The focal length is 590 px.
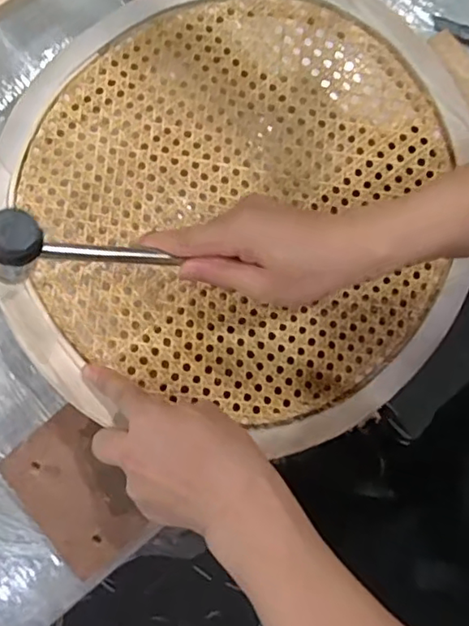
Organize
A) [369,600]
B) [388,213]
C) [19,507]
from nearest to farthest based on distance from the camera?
[369,600], [388,213], [19,507]

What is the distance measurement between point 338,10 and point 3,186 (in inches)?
13.61

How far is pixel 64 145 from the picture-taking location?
527mm

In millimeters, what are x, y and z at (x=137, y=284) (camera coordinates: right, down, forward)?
(-85, -26, 516)

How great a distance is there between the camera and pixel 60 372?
492 millimetres

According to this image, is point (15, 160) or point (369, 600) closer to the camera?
point (369, 600)

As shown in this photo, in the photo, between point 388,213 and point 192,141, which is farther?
point 192,141

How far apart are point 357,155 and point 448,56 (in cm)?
20.3

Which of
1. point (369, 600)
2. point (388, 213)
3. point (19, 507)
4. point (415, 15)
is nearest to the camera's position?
point (369, 600)

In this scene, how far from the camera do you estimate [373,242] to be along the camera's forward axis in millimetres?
425

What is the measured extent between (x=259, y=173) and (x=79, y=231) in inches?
6.74

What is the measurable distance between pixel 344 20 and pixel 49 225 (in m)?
0.330

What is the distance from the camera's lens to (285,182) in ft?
1.796

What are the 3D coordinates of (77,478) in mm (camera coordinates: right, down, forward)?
(-146, 151, 565)

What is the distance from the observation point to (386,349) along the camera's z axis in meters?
0.571

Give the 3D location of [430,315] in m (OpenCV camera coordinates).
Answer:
(0.186, 0.001, 0.573)

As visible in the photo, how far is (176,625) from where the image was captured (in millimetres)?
1268

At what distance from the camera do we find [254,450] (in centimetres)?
41.6

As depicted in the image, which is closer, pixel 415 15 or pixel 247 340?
pixel 247 340

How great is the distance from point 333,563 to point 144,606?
1023 millimetres

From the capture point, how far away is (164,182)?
1.744 feet

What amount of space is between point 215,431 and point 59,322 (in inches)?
6.75

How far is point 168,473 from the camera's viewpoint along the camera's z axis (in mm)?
418
